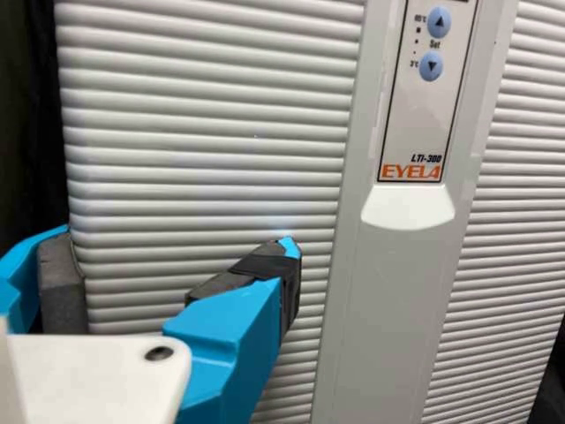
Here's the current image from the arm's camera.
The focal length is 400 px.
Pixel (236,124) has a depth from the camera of thirteen centimetres.
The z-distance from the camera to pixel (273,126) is thirteen centimetres.
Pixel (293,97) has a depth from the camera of thirteen centimetres.
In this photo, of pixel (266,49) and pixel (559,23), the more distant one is pixel (559,23).
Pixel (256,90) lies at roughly thirteen centimetres from the camera.
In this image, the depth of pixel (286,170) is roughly fourteen centimetres.
